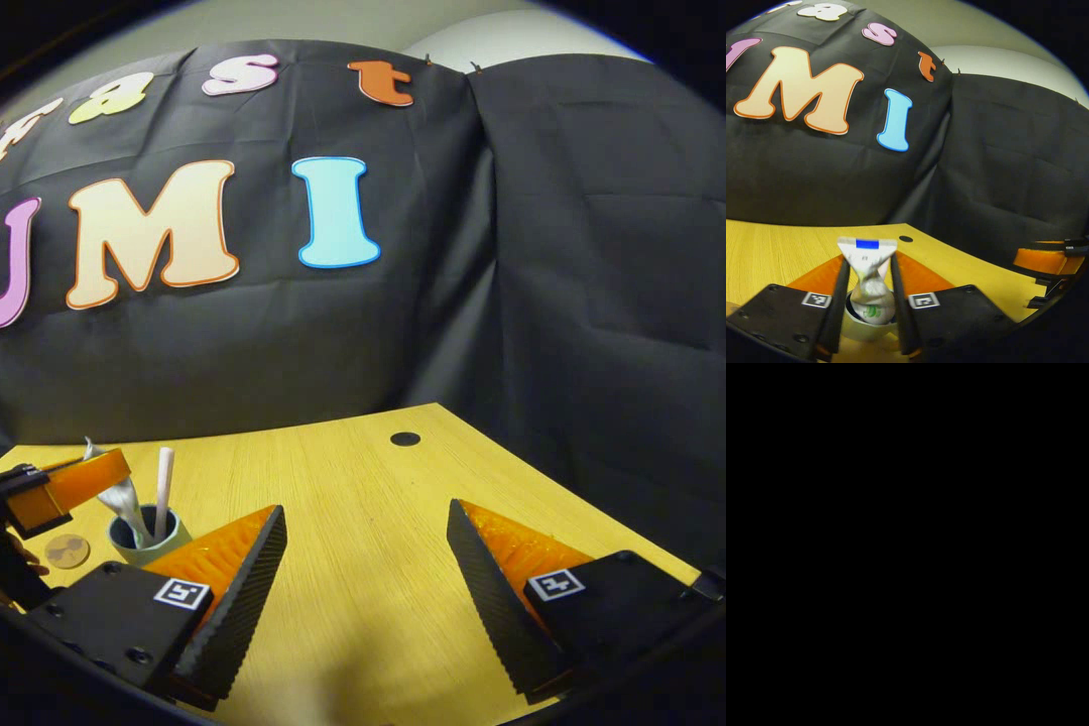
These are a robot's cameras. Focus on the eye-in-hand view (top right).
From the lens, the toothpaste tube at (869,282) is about 94 mm away.
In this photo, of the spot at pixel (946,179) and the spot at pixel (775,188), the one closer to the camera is the spot at pixel (775,188).
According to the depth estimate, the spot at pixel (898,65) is 514 mm from the camera.
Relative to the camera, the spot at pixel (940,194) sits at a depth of 791 mm.
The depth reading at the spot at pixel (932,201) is 808 mm.
